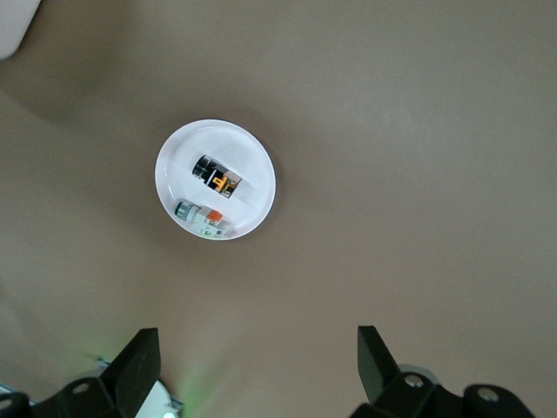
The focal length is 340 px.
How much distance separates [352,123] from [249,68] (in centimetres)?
16.2

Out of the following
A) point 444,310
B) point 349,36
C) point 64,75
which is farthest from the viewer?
point 444,310

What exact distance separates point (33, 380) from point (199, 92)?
2.246 ft

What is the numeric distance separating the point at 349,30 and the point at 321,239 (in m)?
0.296

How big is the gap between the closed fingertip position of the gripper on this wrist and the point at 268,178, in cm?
35.1

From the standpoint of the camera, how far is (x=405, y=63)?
44.0 cm

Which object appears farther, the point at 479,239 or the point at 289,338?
the point at 289,338

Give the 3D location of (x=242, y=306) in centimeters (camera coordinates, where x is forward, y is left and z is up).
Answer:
(58.1, 6.6, -16.6)

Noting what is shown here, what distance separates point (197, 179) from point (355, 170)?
0.235 meters

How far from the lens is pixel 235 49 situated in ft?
1.501

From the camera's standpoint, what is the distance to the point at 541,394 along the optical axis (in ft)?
1.862

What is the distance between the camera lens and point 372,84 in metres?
0.452

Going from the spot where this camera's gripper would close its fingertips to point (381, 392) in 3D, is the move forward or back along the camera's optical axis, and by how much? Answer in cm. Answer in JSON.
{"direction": "back", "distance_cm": 5.3}

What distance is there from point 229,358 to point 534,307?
0.515 m

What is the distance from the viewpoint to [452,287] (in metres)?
0.527

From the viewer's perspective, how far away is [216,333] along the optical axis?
604 millimetres

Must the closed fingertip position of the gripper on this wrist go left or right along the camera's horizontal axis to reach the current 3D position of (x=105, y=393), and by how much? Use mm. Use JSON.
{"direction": "left", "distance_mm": 43}

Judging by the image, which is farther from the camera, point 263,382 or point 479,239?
point 263,382

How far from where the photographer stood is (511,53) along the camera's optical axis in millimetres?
423

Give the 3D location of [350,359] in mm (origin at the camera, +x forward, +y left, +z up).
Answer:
(588, -122, -261)

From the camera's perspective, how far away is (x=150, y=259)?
22.53 inches

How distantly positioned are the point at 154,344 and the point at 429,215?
0.450 metres

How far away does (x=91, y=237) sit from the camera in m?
0.571

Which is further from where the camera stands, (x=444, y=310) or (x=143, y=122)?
(x=444, y=310)

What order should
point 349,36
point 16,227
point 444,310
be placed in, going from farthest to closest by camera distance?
point 16,227, point 444,310, point 349,36

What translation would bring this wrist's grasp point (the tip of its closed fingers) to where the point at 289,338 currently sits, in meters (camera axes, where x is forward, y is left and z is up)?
(0.426, -0.026, -0.164)

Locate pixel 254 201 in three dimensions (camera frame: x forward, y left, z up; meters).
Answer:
(0.513, 0.040, 0.013)
